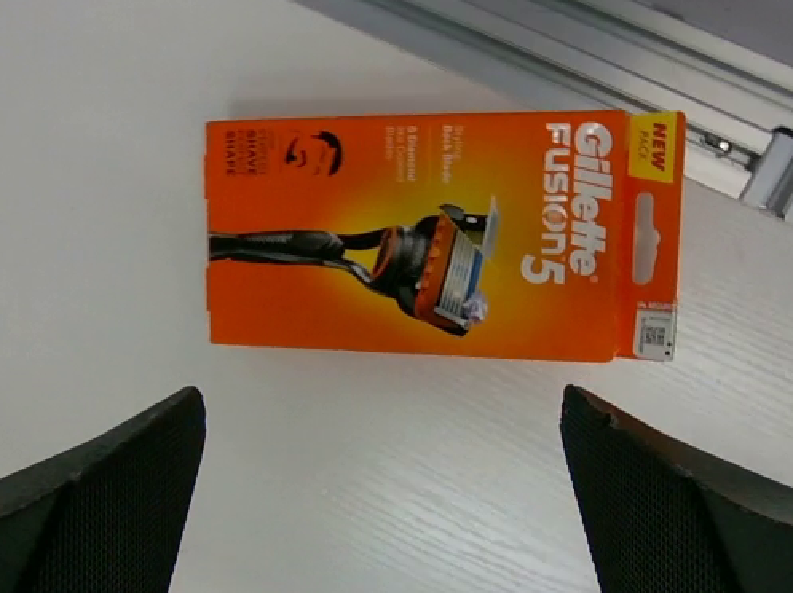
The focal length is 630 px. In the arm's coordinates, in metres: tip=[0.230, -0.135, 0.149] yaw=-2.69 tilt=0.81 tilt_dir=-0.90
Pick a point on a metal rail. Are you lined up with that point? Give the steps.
Metal rail: pixel (549, 27)
Spot straight below the gripper: (440, 343)
Offset right in the image ~ 0.044 m
Offset up in the image ~ 0.134 m
Image right, in the arm's axes = (cos(yaw), sin(yaw)) = (cos(-2.69), sin(-2.69)) = (-0.900, -0.436)
Image up, in the arm's axes = (-sin(yaw), cos(yaw)) = (0.436, -0.900)
Move = offset right * image right + offset up * image up = 0.044 * (-0.900, -0.436) + 0.134 * (0.436, -0.900) = (0.019, -0.140) m
Goal = tip + move = (0.230, -0.135) + (0.019, -0.140) = (0.249, -0.275) m
Length of the move = sqrt(0.019**2 + (-0.140)**2) = 0.141 m
Lined up (within 0.02 m)? 0.141 >= 0.02, so no
